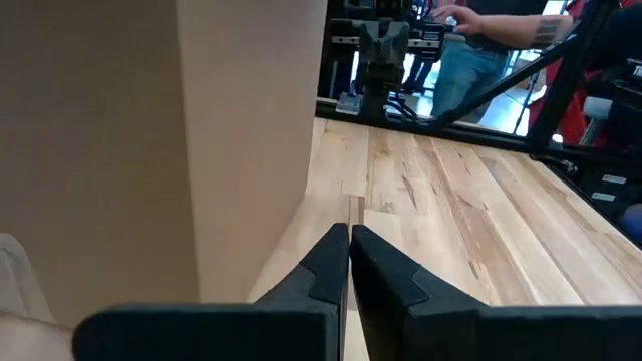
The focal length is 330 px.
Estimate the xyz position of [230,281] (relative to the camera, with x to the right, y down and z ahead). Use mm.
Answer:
(-57, 59, 197)

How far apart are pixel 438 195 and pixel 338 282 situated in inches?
15.80

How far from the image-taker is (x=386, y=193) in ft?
1.387

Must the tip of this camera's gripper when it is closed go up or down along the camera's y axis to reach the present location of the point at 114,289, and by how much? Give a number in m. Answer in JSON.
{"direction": "down", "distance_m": 0.036}

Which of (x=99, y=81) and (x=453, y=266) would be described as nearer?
(x=99, y=81)

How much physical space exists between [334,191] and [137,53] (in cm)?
31.6

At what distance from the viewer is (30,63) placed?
0.114 m

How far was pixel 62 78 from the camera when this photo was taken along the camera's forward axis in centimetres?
11.6

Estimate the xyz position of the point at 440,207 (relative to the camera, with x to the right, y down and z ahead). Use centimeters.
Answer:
(14.8, 2.9, 41.0)

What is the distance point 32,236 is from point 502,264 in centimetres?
36.6

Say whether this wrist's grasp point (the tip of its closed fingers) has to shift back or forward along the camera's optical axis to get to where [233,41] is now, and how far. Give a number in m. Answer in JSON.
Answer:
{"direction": "forward", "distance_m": 0.028}

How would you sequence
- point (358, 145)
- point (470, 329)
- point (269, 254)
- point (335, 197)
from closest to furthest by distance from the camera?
point (470, 329), point (269, 254), point (335, 197), point (358, 145)

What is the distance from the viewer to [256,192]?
21.0 cm

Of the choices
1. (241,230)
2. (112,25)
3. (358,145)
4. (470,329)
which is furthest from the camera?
(358,145)

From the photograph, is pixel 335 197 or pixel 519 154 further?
pixel 519 154

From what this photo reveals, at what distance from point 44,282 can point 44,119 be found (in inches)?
3.97

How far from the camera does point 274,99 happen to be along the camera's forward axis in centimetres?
20.6

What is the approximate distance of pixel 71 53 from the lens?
11.1 cm

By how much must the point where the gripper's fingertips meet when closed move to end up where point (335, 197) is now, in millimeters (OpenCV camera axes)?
(4, -3, 285)

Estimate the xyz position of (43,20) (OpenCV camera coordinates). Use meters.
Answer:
(-0.094, -0.055, 0.108)

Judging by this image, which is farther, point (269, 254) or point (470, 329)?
point (269, 254)

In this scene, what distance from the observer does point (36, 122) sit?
125 mm

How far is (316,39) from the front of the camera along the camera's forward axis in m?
0.285

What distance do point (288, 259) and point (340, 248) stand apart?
0.212 metres

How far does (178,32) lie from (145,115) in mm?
33

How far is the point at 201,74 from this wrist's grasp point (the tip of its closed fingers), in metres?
0.082

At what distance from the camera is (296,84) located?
24.9 cm
